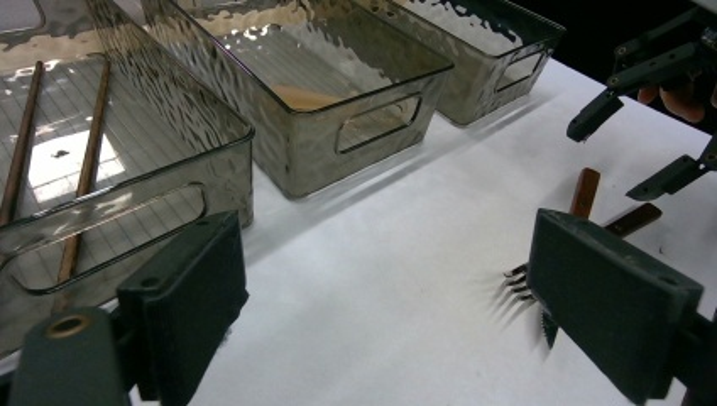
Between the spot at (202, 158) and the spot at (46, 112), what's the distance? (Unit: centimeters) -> Somewhere around 20.3 cm.
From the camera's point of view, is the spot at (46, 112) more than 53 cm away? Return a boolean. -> False
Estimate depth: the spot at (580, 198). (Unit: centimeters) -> The camera is 30.8 cm from the spot at (580, 198).
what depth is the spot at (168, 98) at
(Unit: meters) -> Depth: 0.268 m.
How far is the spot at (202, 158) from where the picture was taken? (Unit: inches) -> 7.0 in from the camera.
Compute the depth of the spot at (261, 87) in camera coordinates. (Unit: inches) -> It's about 8.9 in away.
